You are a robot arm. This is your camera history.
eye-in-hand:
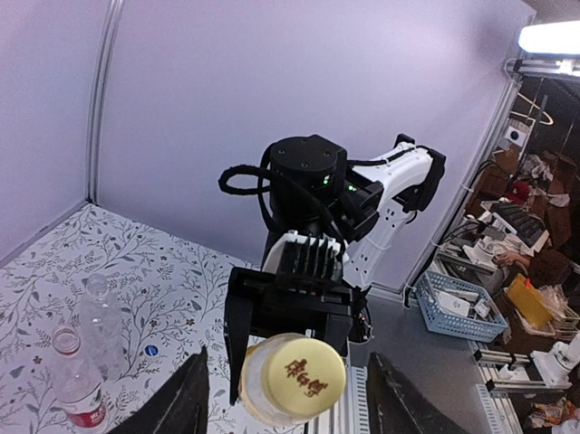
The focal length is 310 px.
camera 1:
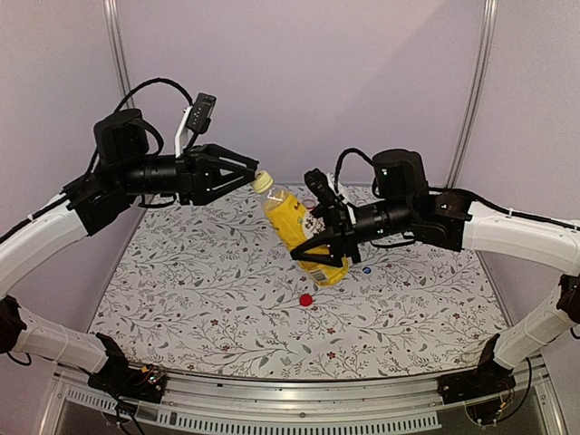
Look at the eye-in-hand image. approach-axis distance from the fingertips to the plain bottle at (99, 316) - 18.7 cm
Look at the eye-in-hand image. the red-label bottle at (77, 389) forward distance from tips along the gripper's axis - 8.0 cm
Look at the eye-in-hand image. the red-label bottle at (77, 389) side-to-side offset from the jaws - Left by 23.7 cm
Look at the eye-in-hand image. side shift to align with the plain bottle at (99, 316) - Left by 25.0 cm
